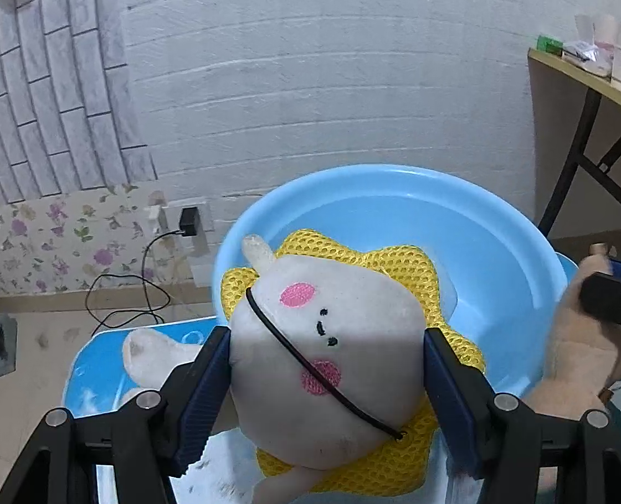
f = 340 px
- How far is the surface at [137, 47] from me, looking through this camera?
- Approximately 51.5 centimetres.
- Pick the farther one: the surface at [579, 74] or the surface at [404, 138].
- The surface at [404, 138] is further away.
- How far do you reckon the surface at [313, 247] is from the surface at [342, 121]?
- Roughly 61.5 centimetres.
- Between the surface at [579, 74] and the surface at [404, 138], how far is it?
- About 43.6 centimetres, straight-line.
- Find the distance between the surface at [545, 39] and the camera.
- Close to 52.4 centimetres.
